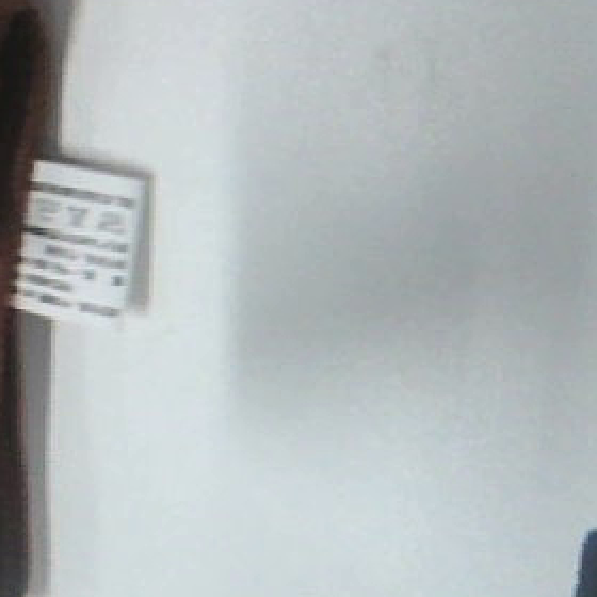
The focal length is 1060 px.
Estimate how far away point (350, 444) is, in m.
0.17
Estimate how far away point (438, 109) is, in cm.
14.6
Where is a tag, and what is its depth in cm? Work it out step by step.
Pixel: (82, 239)
Endpoints: (68, 320), (92, 168)
Apparent size = √((92 − 68)² + (320 − 168)²) = 154 px
Actual size ≈ 2.7 cm
Distance = focal length × actual size ÷ apparent size = 1060 × 2.7 ÷ 154 = 18.6 cm
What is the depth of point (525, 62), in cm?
13.9
